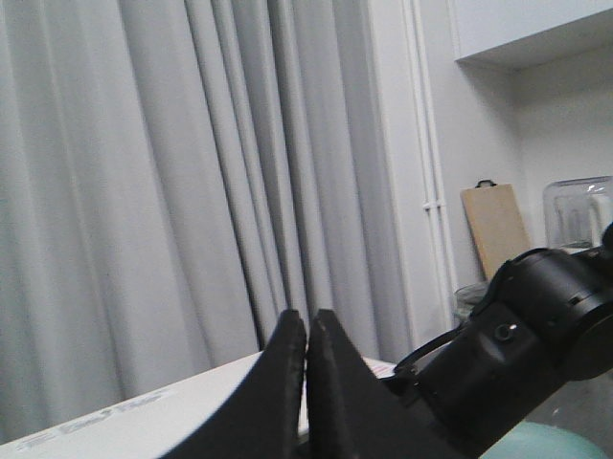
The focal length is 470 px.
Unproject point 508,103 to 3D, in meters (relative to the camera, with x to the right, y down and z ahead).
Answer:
(0.648, -0.345, 1.533)

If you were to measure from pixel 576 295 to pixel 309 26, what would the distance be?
847 mm

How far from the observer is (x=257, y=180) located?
82.5 cm

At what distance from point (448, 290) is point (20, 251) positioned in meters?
0.91

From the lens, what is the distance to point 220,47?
0.81 metres

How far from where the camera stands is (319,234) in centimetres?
88.3

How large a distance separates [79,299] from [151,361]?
0.13 metres

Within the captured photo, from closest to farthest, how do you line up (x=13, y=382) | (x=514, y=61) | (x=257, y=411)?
(x=257, y=411)
(x=13, y=382)
(x=514, y=61)

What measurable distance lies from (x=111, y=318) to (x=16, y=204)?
197 mm

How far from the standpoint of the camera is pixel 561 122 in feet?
4.85

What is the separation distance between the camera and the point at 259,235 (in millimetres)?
814

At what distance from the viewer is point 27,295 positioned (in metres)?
0.61

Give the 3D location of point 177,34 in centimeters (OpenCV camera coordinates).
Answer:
(-20.6, -28.0, 75.7)

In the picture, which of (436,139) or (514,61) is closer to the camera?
(436,139)

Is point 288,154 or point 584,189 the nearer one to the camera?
point 288,154

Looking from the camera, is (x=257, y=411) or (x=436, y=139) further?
(x=436, y=139)

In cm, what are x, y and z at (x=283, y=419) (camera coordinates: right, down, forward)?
(-0.3, 3.0, 6.9)

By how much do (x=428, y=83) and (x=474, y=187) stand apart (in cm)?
32.6

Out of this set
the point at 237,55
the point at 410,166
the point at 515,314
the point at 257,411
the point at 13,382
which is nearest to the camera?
the point at 257,411

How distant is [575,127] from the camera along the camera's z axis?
57.05 inches

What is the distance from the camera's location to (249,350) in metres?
0.79

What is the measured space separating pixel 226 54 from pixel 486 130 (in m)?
0.89

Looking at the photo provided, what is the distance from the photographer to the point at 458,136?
51.11 inches
